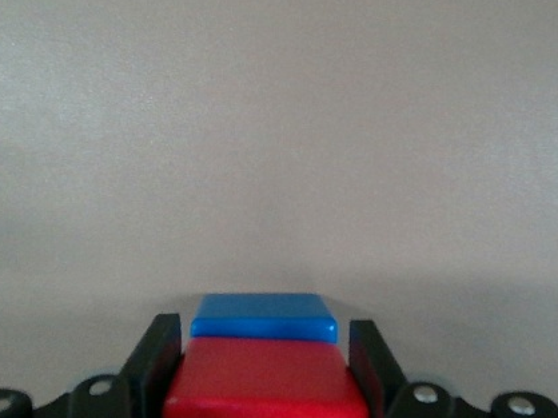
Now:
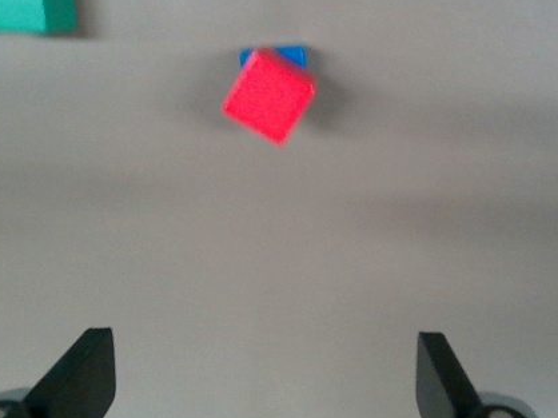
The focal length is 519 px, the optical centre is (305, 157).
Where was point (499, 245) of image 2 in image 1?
out of view
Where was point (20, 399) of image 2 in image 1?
on the gripper
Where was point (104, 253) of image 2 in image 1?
out of view
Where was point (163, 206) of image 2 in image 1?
out of view
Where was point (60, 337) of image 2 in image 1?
out of view
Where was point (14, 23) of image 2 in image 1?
out of view
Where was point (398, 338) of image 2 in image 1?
out of view
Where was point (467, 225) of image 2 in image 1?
out of view
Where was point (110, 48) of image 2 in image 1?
out of view
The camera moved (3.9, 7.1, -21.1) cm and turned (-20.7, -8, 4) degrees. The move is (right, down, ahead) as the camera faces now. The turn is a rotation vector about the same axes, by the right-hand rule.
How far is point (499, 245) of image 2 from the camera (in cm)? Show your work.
Match in image 1: out of view, so can't triangulate
Depth by eye ≈ 47.9 cm
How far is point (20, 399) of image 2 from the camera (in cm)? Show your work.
Match in image 1: it moves with the camera, so can't triangulate
Depth by eye ≈ 11.3 cm
